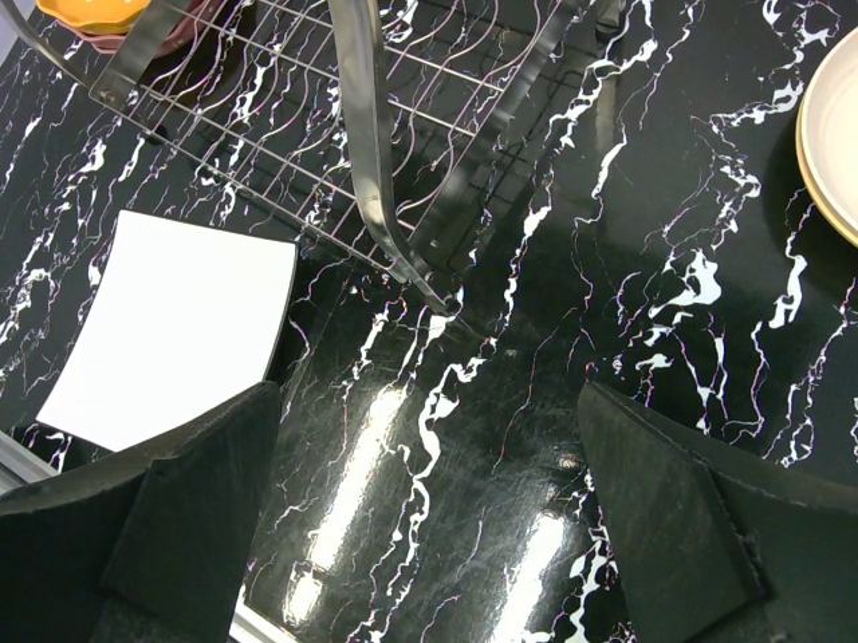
1. Need depth of the round plate at 826,130 from the camera. In m, please.
0.336 m
2. Lateral offset, tool tip to the round plate at 826,130 (m)?
Right by 0.256 m
